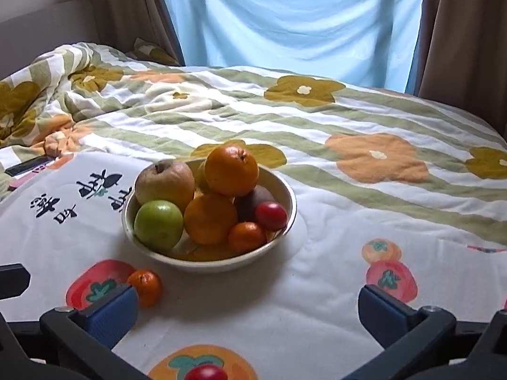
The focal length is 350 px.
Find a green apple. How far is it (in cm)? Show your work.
Pixel: (158, 224)
Endpoints: (148, 247), (170, 201)
Size in pixels = sqrt((170 - 148)^2 + (247 - 201)^2) = 51 px
True size ≈ 5.3 cm
Distance = focal length * true size / size in pixels = 350 * 5.3 / 51 = 36.4 cm
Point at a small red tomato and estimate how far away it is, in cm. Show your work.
Pixel: (271, 215)
Endpoints: (255, 216), (287, 216)
Size in pixels = 287 - 255 = 32 px
True size ≈ 3.3 cm
Distance = focal length * true size / size in pixels = 350 * 3.3 / 32 = 36.1 cm
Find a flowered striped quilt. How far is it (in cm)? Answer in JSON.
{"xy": [429, 168], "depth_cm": 85.3}
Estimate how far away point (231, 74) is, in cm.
137.0
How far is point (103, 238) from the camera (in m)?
0.409
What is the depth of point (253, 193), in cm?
40.1
